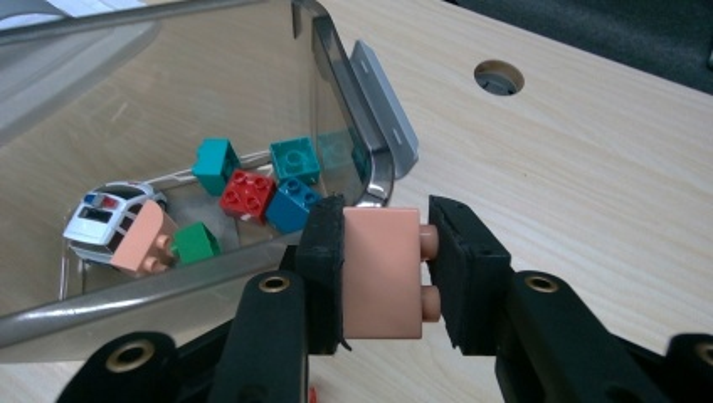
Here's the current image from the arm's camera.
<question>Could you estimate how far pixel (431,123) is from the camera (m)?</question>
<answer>0.333 m.</answer>
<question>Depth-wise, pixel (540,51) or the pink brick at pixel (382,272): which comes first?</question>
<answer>The pink brick at pixel (382,272).</answer>
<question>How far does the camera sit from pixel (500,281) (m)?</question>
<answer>0.074 m.</answer>
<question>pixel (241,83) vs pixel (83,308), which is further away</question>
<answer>Pixel (241,83).</answer>
